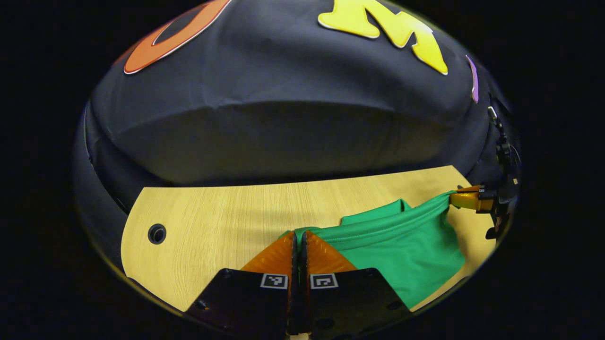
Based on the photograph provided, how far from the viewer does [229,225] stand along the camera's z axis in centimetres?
20.8

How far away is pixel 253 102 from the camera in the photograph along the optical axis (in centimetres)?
19.2

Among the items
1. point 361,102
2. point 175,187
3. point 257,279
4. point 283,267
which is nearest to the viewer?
point 257,279

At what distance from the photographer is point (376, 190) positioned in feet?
0.945

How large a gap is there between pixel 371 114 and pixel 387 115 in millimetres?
39

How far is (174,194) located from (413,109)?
56.1cm

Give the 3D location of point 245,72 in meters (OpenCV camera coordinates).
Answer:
(-0.080, -0.162, 0.157)

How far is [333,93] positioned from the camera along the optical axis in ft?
0.651

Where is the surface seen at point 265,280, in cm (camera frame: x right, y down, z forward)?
(-2.0, 6.5, 6.0)

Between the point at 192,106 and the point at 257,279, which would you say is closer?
the point at 257,279

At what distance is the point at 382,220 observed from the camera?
192 mm

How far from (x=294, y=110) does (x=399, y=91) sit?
0.667ft

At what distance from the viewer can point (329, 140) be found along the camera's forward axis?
0.261 m

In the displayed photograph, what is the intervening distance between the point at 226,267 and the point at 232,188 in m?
0.174

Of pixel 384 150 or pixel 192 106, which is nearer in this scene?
pixel 192 106

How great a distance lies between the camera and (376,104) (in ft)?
0.712

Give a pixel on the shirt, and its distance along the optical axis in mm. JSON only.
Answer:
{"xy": [401, 245], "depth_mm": 175}

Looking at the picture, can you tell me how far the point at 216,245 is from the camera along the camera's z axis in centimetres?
17.5
